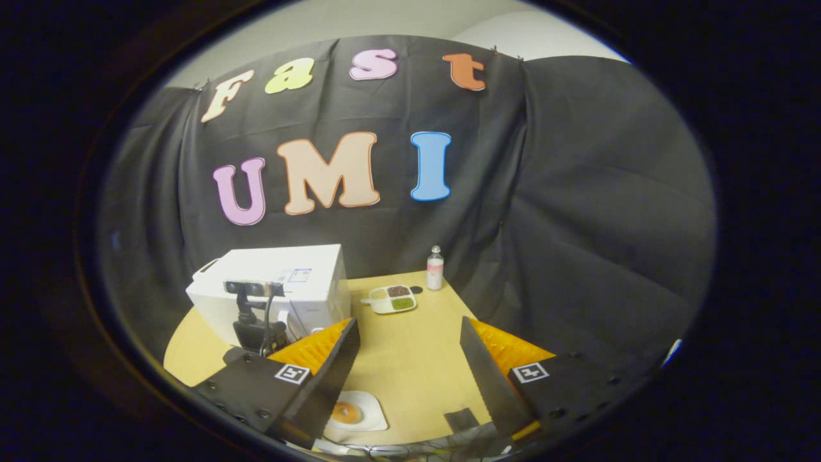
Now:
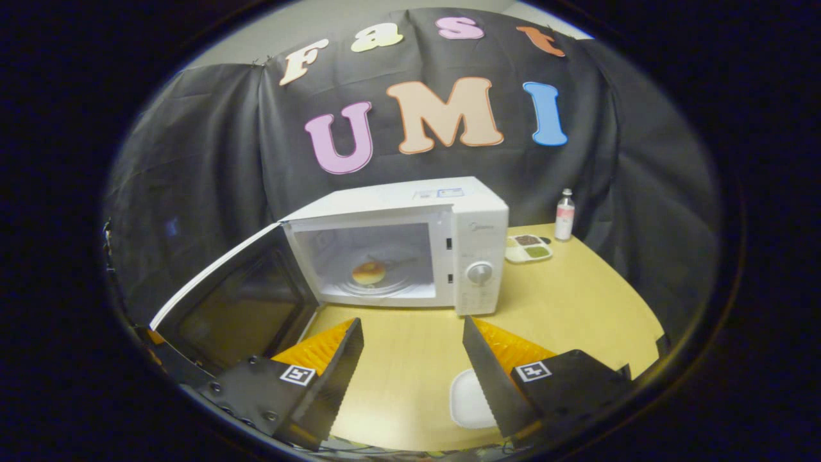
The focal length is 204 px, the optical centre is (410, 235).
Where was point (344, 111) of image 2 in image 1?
[243, 166]
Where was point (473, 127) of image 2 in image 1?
[351, 188]
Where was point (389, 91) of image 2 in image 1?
[279, 150]
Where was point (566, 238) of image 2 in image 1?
[437, 288]
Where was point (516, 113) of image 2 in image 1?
[398, 169]
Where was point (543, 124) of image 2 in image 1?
[424, 179]
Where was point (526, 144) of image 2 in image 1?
[403, 201]
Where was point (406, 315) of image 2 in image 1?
hidden
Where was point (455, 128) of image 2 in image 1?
[334, 189]
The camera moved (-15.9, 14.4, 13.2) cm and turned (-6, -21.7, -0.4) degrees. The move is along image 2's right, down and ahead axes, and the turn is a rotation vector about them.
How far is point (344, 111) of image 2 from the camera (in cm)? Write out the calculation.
Match in image 1: (243, 166)
Lens distortion: too large to triangulate
Estimated depth ≈ 60.7 cm
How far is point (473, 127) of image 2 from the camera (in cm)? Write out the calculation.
Match in image 1: (351, 188)
Lens distortion: too large to triangulate
Estimated depth ≈ 59.2 cm
